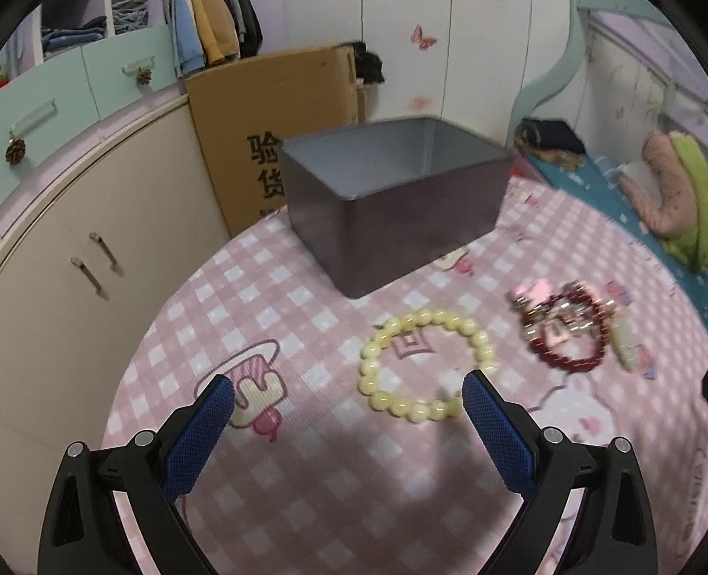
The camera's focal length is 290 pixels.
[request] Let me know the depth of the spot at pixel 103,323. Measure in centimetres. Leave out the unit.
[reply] 43.2
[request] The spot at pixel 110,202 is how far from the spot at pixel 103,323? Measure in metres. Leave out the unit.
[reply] 0.260
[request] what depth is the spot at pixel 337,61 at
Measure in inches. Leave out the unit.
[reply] 20.8
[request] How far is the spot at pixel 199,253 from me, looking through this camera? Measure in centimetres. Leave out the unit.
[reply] 82.0
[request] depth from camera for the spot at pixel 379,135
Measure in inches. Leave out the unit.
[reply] 8.5
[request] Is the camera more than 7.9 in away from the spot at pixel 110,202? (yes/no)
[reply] Yes
